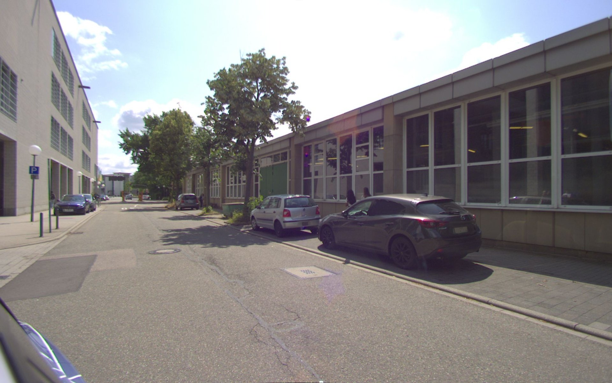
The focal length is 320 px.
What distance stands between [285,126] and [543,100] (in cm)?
931

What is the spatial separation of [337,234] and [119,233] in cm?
912

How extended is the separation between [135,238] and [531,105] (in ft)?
42.5

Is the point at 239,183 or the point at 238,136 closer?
the point at 238,136

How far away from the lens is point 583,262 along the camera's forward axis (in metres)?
6.58

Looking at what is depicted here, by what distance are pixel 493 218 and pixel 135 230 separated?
13.2m

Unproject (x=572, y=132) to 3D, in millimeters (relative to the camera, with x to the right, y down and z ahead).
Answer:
(11594, -2392, 13593)

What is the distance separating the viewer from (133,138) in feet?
193

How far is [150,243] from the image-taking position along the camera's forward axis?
31.6 ft

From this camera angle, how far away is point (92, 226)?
15.2 meters

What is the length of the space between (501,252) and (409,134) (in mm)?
5739

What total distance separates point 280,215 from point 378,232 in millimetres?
4640

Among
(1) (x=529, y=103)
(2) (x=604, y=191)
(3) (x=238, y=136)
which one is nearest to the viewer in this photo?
(2) (x=604, y=191)

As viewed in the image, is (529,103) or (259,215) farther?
(259,215)

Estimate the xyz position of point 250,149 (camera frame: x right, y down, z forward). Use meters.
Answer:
(-2.64, -2.04, 16.40)

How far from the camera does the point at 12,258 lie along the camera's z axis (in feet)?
25.3

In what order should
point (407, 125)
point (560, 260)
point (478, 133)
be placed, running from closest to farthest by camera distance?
point (560, 260)
point (407, 125)
point (478, 133)

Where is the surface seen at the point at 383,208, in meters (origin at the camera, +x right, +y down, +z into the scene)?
(1.77, 0.38, 6.81)

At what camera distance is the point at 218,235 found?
12.0m

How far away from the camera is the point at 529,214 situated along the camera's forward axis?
25.9 ft

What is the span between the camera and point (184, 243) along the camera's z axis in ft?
32.2

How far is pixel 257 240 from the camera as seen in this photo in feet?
35.3

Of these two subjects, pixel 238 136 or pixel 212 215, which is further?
pixel 212 215
